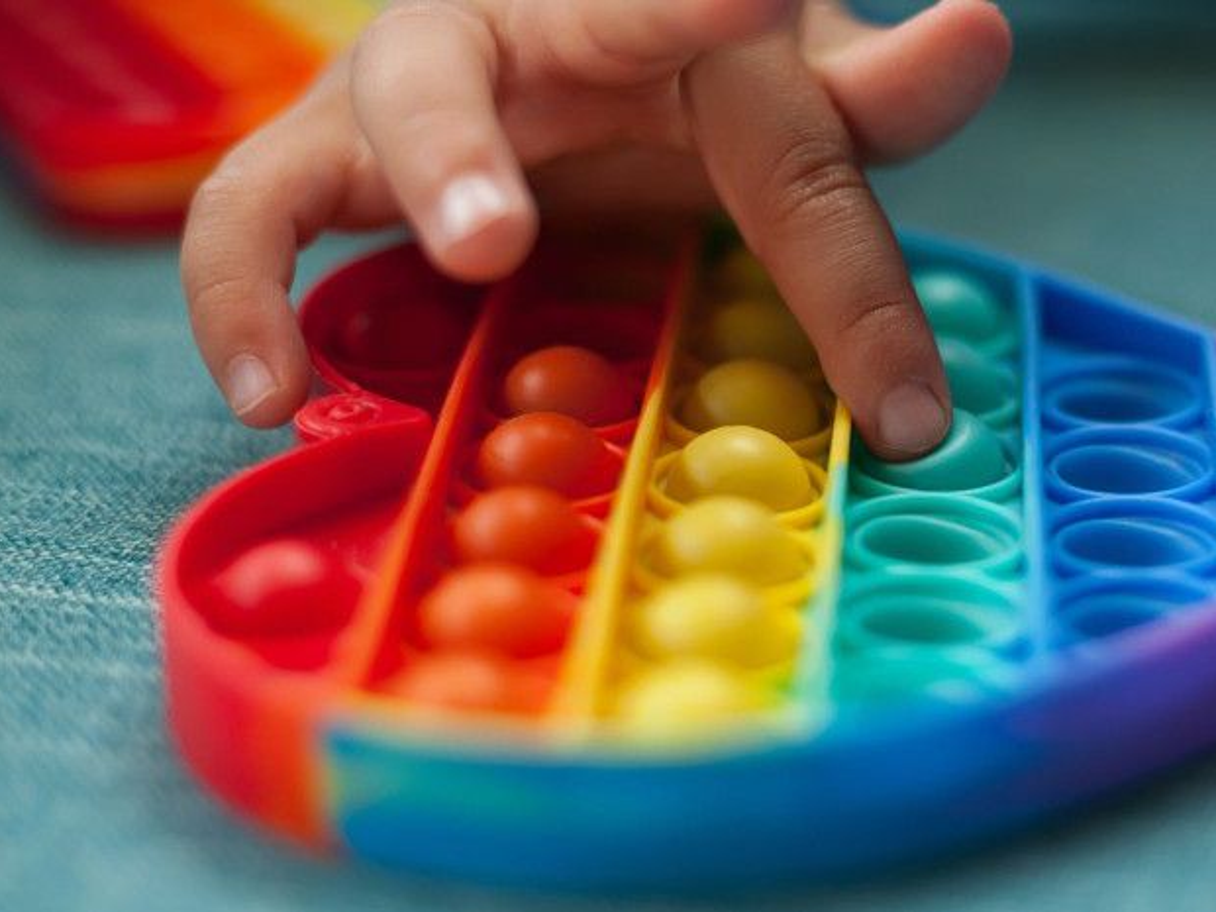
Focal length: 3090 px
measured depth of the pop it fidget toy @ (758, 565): 0.297m
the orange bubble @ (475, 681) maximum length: 0.015m
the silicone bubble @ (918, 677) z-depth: 0.283m
